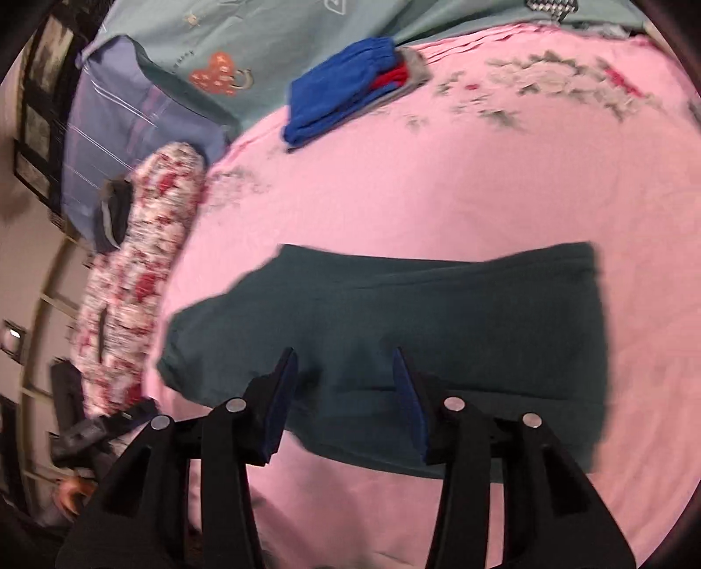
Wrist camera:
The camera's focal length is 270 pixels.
- how much further is the spot at pixel (206,166) than the spot at pixel (419,424) from the cam
Round it.
- Approx. 0.57 m.
- how much further is the spot at pixel (262,226) than the spot at pixel (429,402) from the cam
Round it.
- Approx. 0.29 m.
- how much further is the spot at pixel (323,192) than the spot at pixel (454,406) from the cam
Round it.
- Approx. 0.25 m.
- how much further is the folded blue garment at (338,92) than the spot at pixel (422,208) from the cam
Round it.
- Approx. 0.10 m.
